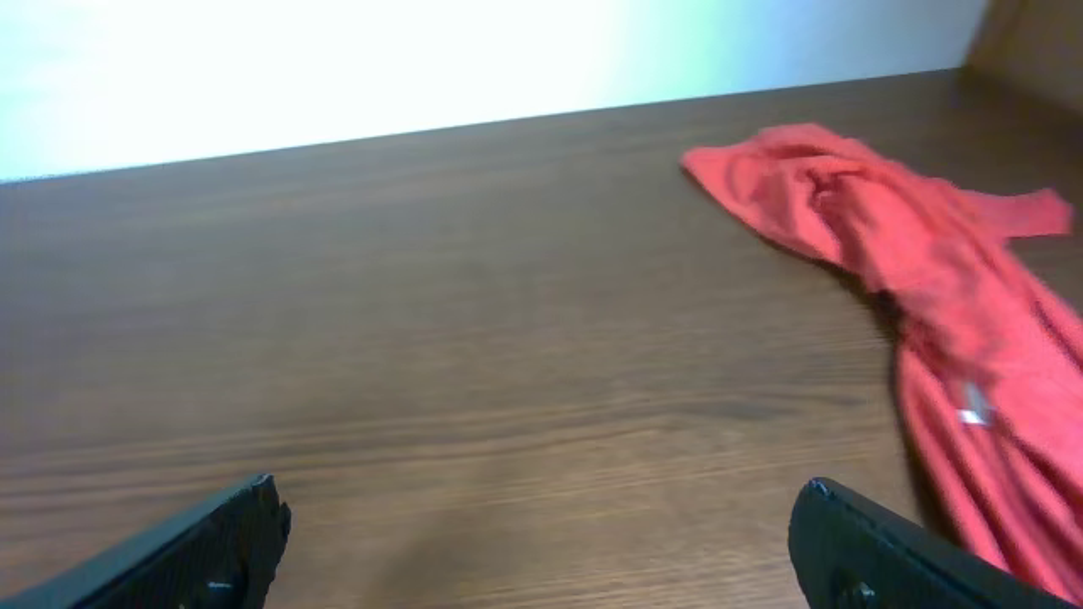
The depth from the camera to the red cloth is 25.9 cm.
